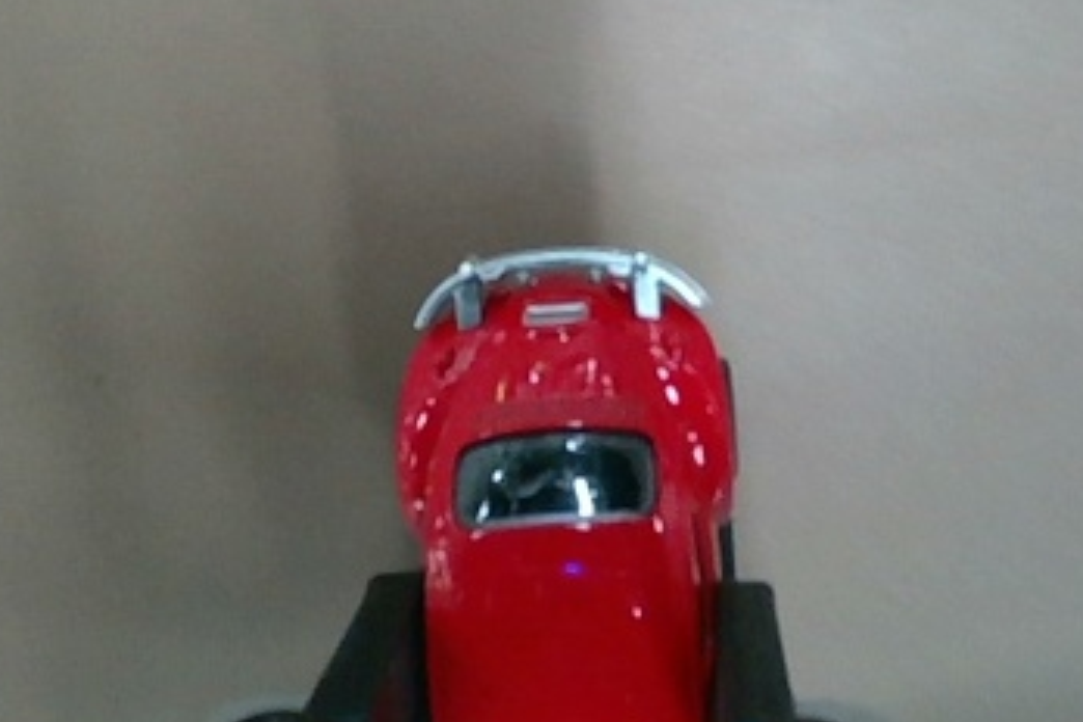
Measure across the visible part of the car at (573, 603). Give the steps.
Physical span ~ 3.6 cm
Edge pixels: (427, 603), (714, 603)
Span in pixels = 714 - 427 = 287 px
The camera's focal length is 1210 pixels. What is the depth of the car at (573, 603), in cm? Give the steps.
Distance from the camera = focal length * physical span / span in pixels = 1210 * 3.6 / 287 = 15.2 cm
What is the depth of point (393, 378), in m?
0.234
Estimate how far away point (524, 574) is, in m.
0.145
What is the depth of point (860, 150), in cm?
23.2
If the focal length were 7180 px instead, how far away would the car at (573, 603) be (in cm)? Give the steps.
Distance from the camera = focal length * physical span / span in pixels = 7180 * 3.6 / 287 = 90.1 cm
